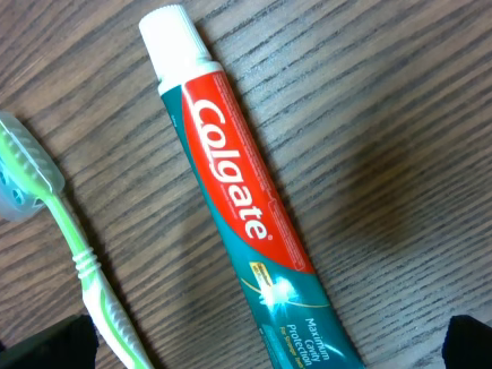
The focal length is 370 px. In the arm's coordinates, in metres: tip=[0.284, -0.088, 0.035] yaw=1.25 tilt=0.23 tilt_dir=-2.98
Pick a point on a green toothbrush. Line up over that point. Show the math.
Green toothbrush: at (20, 170)
Spot straight below the gripper: (274, 286)
Offset right in the picture ≈ -0.091 m
Offset up in the picture ≈ 0.037 m
Picture right, in the arm's axes = (cos(yaw), sin(yaw)) = (cos(1.25), sin(1.25)) = (0.315, 0.949)
Picture up, in the arm's axes = (-sin(yaw), cos(yaw)) = (-0.949, 0.315)
Move = offset right * picture right + offset up * picture up = -0.091 * (0.315, 0.949) + 0.037 * (-0.949, 0.315) = (-0.064, -0.075) m
Target = tip + move = (0.284, -0.088) + (-0.064, -0.075) = (0.220, -0.163) m
Length of the move = sqrt((-0.064)^2 + (-0.075)^2) = 0.099 m
Lined up already (within 0.02 m)? 0.099 >= 0.02, so no
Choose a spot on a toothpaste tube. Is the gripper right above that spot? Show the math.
Toothpaste tube: at (319, 368)
Spot straight below the gripper: (274, 286)
Offset right in the picture ≈ 0.016 m
Offset up in the picture ≈ -0.034 m
Picture right, in the arm's axes = (cos(yaw), sin(yaw)) = (cos(1.25), sin(1.25)) = (0.315, 0.949)
Picture up, in the arm's axes = (-sin(yaw), cos(yaw)) = (-0.949, 0.315)
Move = offset right * picture right + offset up * picture up = 0.016 * (0.315, 0.949) + (-0.034) * (-0.949, 0.315) = (0.037, 0.004) m
Target = tip + move = (0.284, -0.088) + (0.037, 0.004) = (0.321, -0.084) m
Length of the move = sqrt(0.037^2 + 0.004^2) = 0.037 m
Lined up (within 0.02 m)? 0.037 >= 0.02, so no
